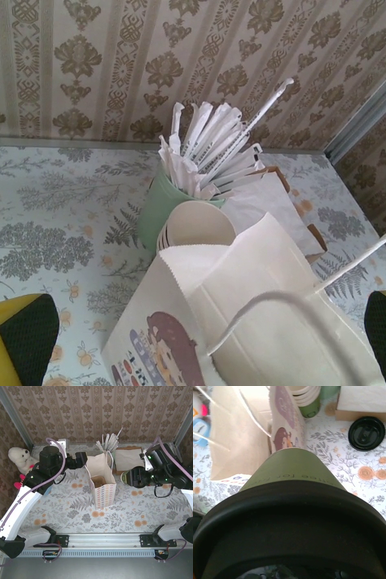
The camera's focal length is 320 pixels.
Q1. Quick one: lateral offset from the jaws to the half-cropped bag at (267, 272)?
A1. right 47 mm

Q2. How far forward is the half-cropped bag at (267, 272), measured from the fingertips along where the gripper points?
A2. roughly 127 mm

